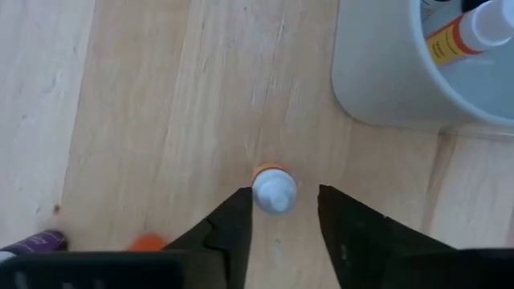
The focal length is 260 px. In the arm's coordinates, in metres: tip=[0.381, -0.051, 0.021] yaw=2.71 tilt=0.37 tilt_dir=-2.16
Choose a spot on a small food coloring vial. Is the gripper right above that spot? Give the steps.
Small food coloring vial: at (274, 193)
Spot straight below the gripper: (283, 192)
Gap right in the image: about -0.005 m
Gap up in the image: about 0.002 m
Image right, in the arm's axes = (cos(yaw), sin(yaw)) = (cos(2.71), sin(2.71)) = (-0.908, 0.418)
Image up, in the arm's axes = (-sin(yaw), cos(yaw)) = (-0.418, -0.908)
Move = gap right * image right + gap up * image up = -0.005 * (-0.908, 0.418) + 0.002 * (-0.418, -0.908) = (0.004, -0.004) m
New position = tip + move = (0.381, -0.051) + (0.004, -0.004) = (0.385, -0.055) m
Distance to move = sqrt(0.004^2 + (-0.004)^2) = 0.006 m
Lined up (within 0.02 m)? 0.006 < 0.02, so yes
